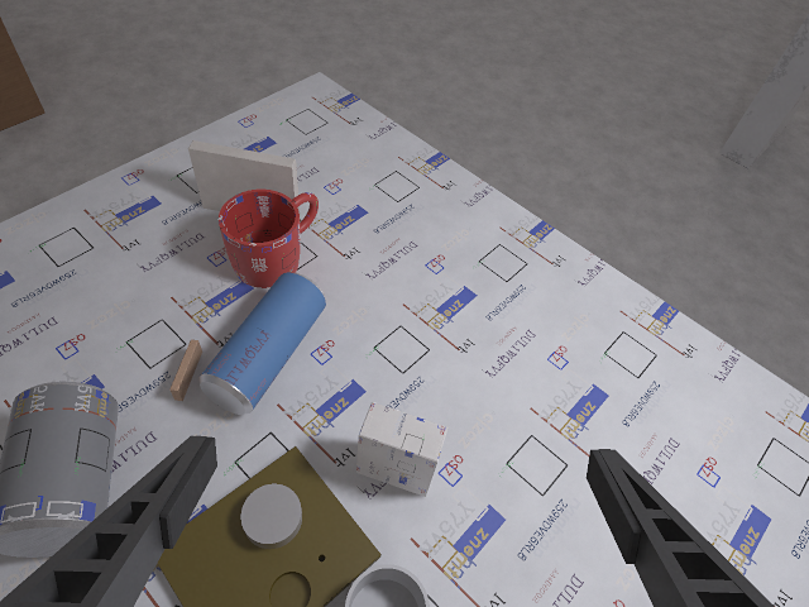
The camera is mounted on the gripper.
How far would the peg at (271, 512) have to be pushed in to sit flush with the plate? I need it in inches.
~0.6 inches
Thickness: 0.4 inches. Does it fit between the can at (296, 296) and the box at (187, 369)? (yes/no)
Yes
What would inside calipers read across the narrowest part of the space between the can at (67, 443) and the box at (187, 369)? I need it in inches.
~1.6 inches
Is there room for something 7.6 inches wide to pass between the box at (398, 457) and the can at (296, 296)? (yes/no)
No
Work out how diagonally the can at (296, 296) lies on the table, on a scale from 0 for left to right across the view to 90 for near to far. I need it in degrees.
~65°
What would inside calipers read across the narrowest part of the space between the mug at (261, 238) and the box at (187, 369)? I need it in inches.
~3.3 inches
